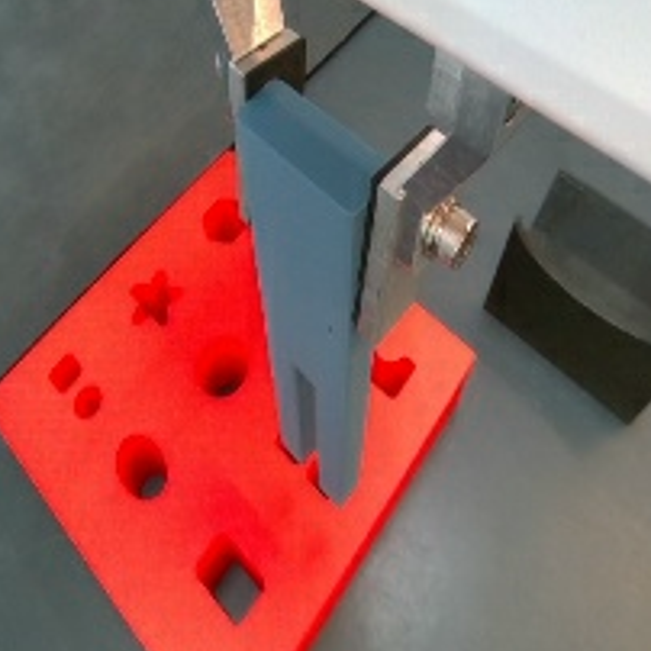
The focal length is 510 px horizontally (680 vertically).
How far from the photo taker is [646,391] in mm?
339

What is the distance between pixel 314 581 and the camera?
0.270 metres

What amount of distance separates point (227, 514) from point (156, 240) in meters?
0.169

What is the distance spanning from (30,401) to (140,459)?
76mm

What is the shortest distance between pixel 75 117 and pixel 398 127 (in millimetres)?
284

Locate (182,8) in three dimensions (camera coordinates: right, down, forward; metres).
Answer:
(-0.124, -0.206, 0.434)

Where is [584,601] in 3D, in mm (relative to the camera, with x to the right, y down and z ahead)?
(160, 128, 316)

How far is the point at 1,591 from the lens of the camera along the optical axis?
0.308m

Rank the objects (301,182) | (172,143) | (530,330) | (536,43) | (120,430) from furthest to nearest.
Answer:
(172,143), (530,330), (120,430), (301,182), (536,43)

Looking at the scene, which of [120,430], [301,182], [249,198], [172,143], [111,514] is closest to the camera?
[301,182]

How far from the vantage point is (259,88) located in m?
0.137

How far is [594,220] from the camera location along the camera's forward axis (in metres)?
0.410

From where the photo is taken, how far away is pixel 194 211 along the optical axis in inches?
15.00

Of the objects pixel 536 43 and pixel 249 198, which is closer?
pixel 536 43

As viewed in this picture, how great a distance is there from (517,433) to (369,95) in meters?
0.287

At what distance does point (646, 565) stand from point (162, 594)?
29.7 cm

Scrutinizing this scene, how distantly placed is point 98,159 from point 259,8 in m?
0.315

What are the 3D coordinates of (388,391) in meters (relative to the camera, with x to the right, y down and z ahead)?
(0.043, 0.034, 0.352)

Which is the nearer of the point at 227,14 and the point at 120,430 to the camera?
the point at 227,14

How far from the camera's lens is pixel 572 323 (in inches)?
13.92

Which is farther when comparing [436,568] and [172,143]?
[172,143]

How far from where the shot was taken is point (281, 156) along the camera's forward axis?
0.127 metres

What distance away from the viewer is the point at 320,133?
130 mm
